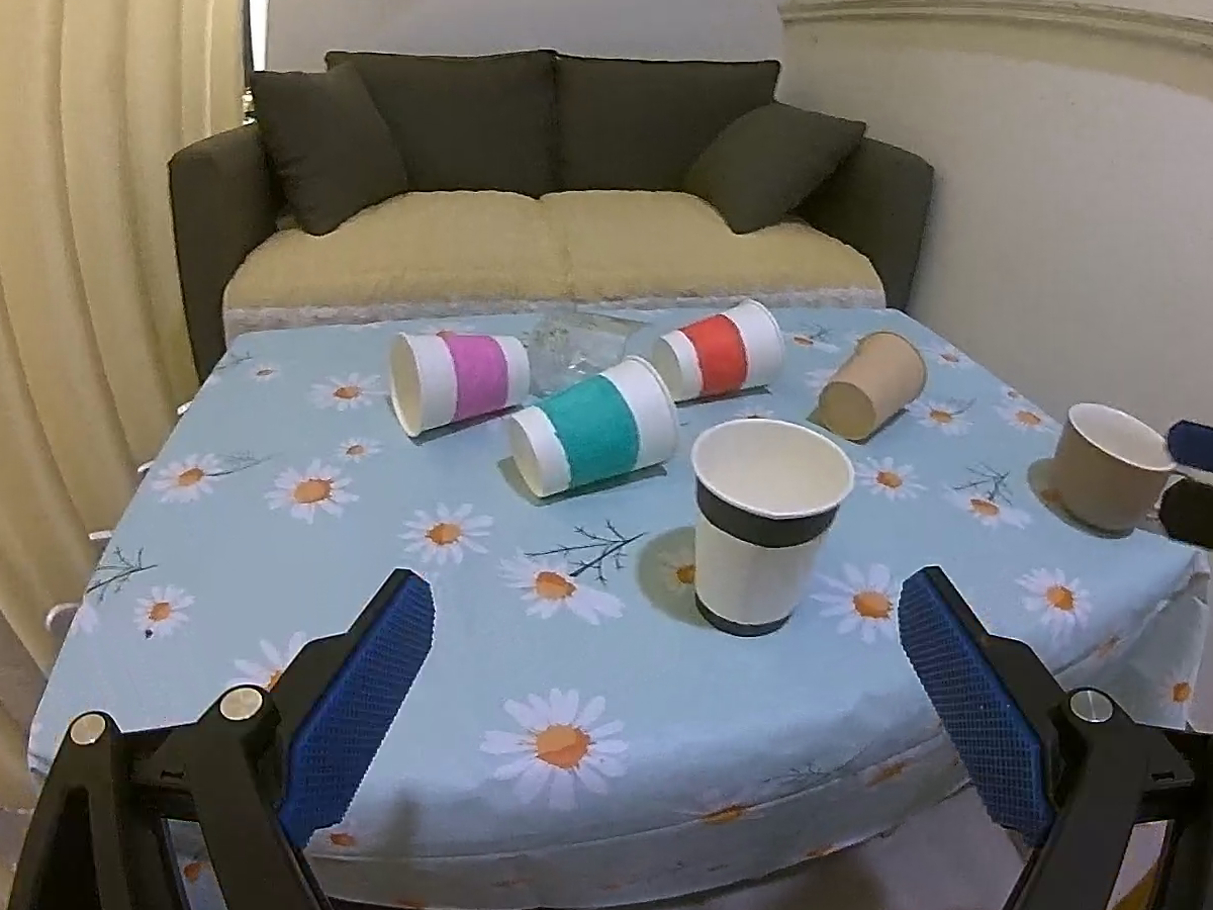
Q1. Is it wrong to say that the beige mug sits right of the plain brown cup at (874, 385) from the camera's point of view?
A1. no

Q2. To shift a digital zoom from framing the teal-banded cup at (594, 439) to framing the beige mug, which horizontal direction must the view pan in the image, left or right?
A2. right

Q3. To switch this shot from landscape to portrait, suppose you rotate it a quarter turn to the right, clockwise. Would the red-banded cup at (718, 352) then sit below or above the pink-banded cup at (459, 381)?
A3. below

Q4. Which edge of the image, right or left, should be trimmed inward to remove the red-banded cup at (718, 352) while keeping the pink-banded cup at (459, 381)?
A4. right

